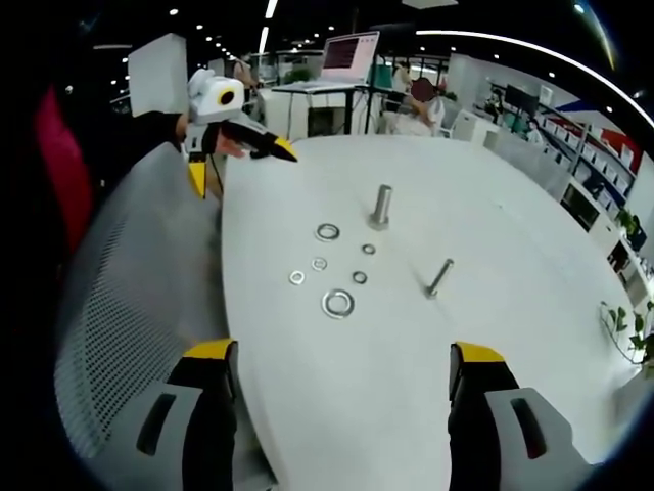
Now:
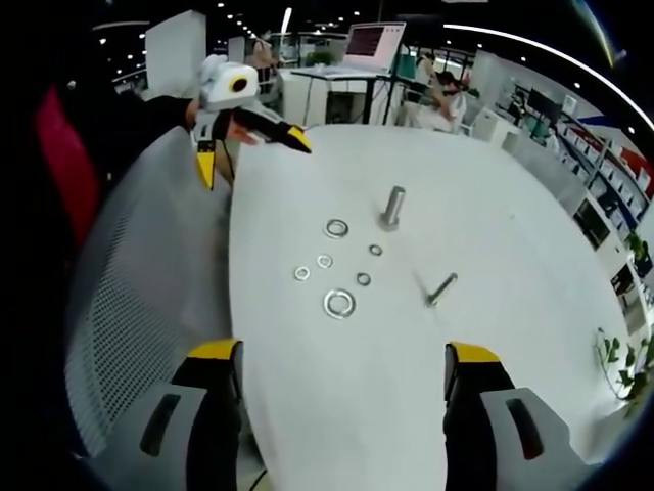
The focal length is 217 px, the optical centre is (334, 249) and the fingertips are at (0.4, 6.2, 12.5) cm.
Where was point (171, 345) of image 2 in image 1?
[165, 350]
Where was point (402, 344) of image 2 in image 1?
[405, 337]
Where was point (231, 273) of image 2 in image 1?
[225, 283]
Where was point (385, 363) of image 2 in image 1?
[390, 359]
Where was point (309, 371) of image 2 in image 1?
[311, 374]
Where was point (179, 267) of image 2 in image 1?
[172, 276]
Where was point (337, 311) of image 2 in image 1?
[336, 311]
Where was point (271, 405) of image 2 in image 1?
[271, 407]
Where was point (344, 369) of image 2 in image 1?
[349, 369]
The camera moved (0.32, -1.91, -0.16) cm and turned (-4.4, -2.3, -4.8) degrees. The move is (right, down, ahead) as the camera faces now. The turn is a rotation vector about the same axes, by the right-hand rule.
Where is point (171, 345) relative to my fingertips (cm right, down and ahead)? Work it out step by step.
Same point in image 1: (165, 350)
Lens distortion: significant, but it mostly cancels in the depth
With the camera's turn undone = (165, 350) rotated by (4.4, 2.3, 4.8) degrees = (176, 315)
Disparity in y = 315 − 345 = -30 px
Pixels from centre = 315 − 249 = 66 px
Depth = (focal length × move down − pixels from centre × move ahead) ÷ disparity = (217 × (-1.91) − 66 × (-0.16)) ÷ (-30) = (-414.47 − (-10.56)) ÷ (-30) = -403.91 ÷ (-30) = 13.5 cm
Right of the camera ≈ -14.1 cm
Down from the camera ≈ 8.3 cm
Offset = (right, down, depth) − fingertips = (-14.1, 8.3, 13.5) − (0.4, 6.2, 12.5) = (-14.5, 2.1, 1.0) cm
If I closed now, would that point be between the fingertips? no
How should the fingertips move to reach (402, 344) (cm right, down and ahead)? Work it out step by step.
Same point in image 1: (405, 337)
Lens distortion: small
With the camera's turn undone = (405, 337) rotated by (4.4, 2.3, 4.8) degrees = (406, 325)
Disparity in y = 325 − 344 = -19 px
Pixels from centre = 325 − 249 = 76 px
Depth = (focal length × move down − pixels from centre × move ahead) ÷ disparity = (217 × (-1.91) − 76 × (-0.16)) ÷ (-19) = (-414.47 − (-12.16)) ÷ (-19) = -402.31 ÷ (-19) = 21.2 cm
Right of the camera ≈ 7.4 cm
Down from the camera ≈ 10.3 cm
Offset = (right, down, depth) − fingertips = (7.4, 10.3, 21.2) − (0.4, 6.2, 12.5) = (7.0, 4.1, 8.7) cm
If I closed now, would that point be between the fingertips? no
